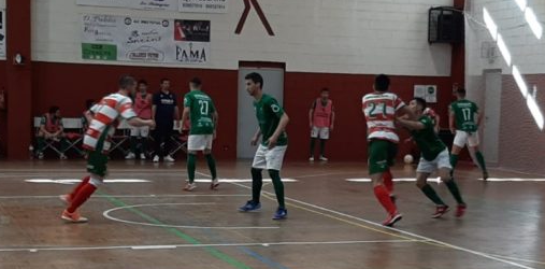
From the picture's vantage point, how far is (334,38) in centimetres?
2346

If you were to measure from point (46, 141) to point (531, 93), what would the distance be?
41.5 feet

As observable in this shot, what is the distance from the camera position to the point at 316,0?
23232 mm

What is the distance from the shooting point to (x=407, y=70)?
2413 centimetres

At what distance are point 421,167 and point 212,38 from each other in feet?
37.5

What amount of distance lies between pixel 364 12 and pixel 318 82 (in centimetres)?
250

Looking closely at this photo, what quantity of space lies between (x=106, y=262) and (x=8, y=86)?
13740 mm

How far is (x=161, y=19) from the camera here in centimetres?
2170

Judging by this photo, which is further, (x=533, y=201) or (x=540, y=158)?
(x=540, y=158)

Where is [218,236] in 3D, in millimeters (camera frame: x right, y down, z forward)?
(-638, 1199, 9620)

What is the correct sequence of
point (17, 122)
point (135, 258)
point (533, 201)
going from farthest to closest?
point (17, 122)
point (533, 201)
point (135, 258)

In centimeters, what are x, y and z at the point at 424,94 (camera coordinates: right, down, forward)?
(453, -121, 2430)

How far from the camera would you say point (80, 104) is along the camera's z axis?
21238 mm

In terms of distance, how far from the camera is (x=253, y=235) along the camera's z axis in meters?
9.79

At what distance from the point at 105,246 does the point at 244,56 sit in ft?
47.1

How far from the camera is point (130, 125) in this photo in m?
10.4

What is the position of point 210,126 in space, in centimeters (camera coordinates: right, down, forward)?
(-108, -14, 1394)

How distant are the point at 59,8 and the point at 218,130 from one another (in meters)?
5.44

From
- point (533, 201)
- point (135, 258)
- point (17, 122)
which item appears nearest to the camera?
point (135, 258)

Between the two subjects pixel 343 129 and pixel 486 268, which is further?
pixel 343 129

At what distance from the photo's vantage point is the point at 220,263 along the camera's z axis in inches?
317

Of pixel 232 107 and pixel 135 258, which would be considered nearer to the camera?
pixel 135 258

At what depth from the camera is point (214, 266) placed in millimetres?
7888
